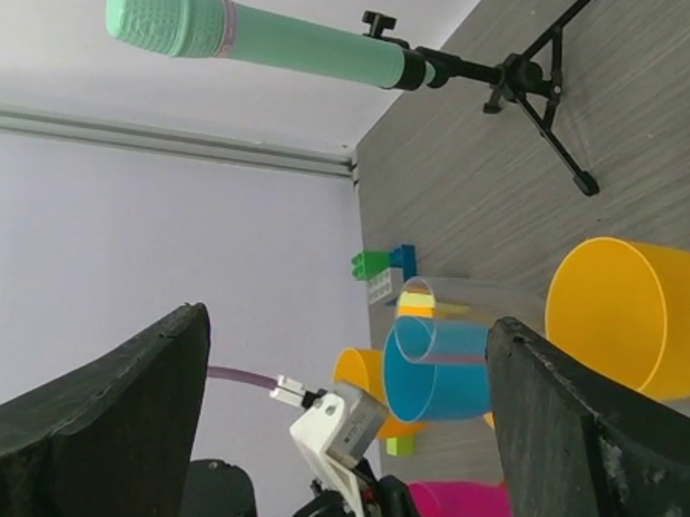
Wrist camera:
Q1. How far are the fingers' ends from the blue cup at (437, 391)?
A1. 13.3 inches

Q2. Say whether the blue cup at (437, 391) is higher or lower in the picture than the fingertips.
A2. lower

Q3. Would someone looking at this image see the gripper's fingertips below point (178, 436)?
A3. no

